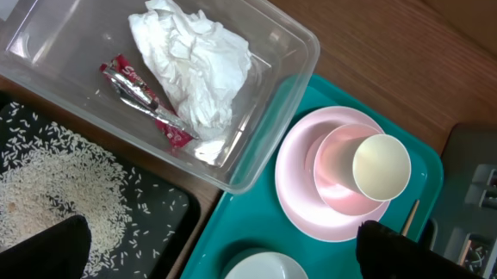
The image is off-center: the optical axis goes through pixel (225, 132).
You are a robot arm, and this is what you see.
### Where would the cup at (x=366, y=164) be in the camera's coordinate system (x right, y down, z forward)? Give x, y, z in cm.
(16.5, 3.8, 32.7)

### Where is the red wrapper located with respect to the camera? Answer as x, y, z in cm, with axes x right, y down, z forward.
(-5.7, 0.5, 34.3)

